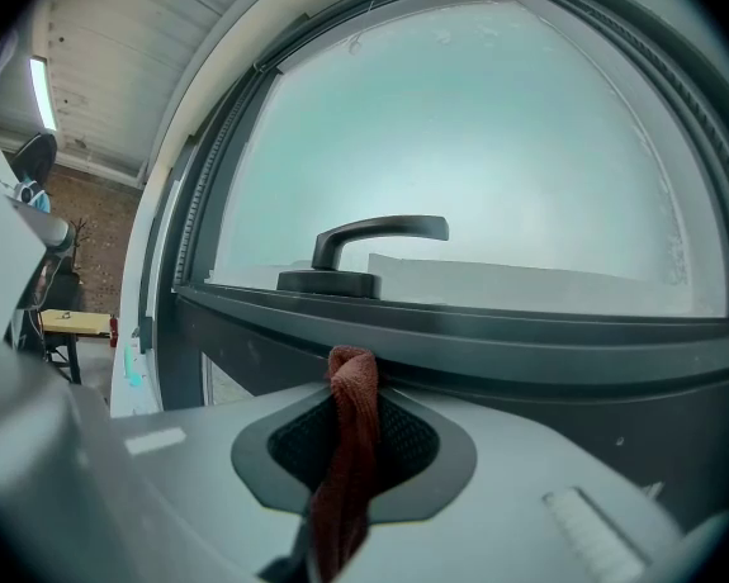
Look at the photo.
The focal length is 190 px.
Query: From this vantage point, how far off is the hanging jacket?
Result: This photo doesn't show any hanging jacket.
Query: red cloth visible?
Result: yes
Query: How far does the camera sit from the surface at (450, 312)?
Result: About 4.0 in from the camera.
